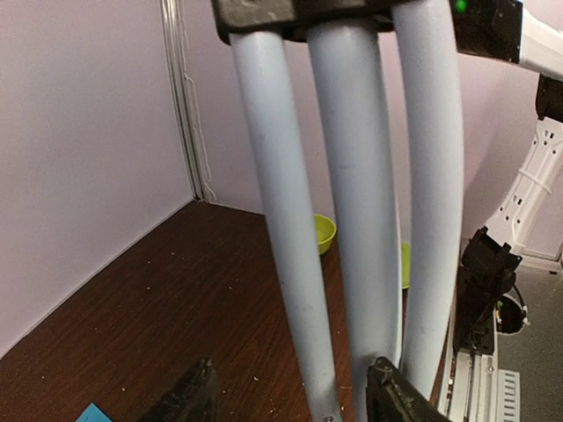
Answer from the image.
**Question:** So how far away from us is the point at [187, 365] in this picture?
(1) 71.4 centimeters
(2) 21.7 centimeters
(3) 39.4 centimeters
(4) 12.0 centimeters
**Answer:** (3) 39.4 centimeters

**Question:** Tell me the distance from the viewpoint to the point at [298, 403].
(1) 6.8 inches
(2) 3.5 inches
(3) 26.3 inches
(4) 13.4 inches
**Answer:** (4) 13.4 inches

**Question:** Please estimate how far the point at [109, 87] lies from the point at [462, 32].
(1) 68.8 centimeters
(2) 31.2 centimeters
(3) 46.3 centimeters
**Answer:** (1) 68.8 centimeters

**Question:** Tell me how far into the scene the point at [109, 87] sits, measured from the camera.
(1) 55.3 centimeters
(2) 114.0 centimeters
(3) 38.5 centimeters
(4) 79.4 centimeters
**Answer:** (1) 55.3 centimeters

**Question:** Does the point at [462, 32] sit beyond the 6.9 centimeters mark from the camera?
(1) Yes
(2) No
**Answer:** (1) Yes

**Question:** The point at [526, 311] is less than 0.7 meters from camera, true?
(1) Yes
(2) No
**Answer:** (1) Yes

